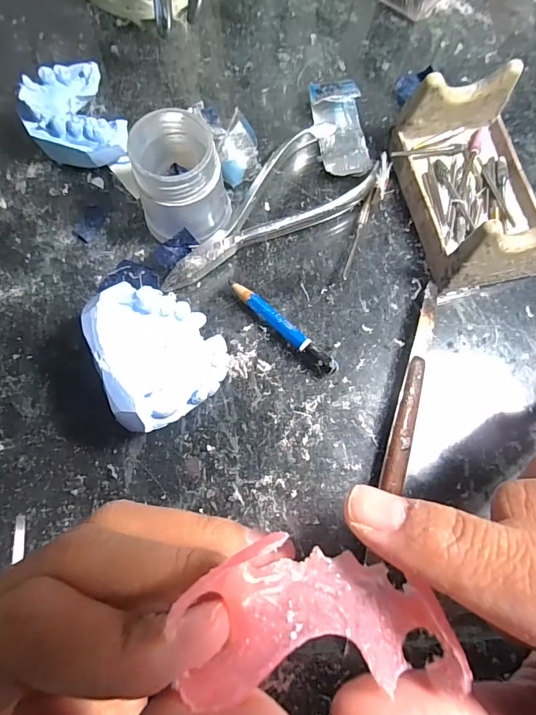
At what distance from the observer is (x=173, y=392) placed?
174mm

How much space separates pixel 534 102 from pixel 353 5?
127 mm

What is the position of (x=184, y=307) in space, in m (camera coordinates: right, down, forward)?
(-0.038, -0.023, 0.195)

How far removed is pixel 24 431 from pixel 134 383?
73mm

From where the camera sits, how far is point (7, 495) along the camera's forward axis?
0.630 feet

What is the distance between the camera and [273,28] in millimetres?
263

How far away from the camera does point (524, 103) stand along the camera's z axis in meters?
0.25

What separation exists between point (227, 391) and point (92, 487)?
0.243 feet

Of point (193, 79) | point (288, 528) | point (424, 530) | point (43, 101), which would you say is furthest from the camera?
point (193, 79)

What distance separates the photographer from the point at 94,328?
17.1 centimetres

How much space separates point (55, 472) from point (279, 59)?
26.1cm

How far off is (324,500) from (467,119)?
0.694 feet

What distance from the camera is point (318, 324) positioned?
0.704 feet

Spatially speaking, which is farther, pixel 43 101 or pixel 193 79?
pixel 193 79

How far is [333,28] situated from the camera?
264mm

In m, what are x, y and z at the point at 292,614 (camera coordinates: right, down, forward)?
(0.005, 0.049, 0.082)

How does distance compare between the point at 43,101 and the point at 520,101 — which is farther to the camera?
the point at 520,101

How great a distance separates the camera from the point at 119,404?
0.16 metres

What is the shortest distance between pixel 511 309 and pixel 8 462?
0.841ft

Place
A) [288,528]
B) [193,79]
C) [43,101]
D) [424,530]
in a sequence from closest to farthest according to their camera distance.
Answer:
[424,530]
[288,528]
[43,101]
[193,79]

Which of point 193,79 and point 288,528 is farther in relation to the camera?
point 193,79

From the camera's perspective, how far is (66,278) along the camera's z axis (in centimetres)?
21.7

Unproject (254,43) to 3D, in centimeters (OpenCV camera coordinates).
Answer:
(-0.8, -19.1, 25.9)
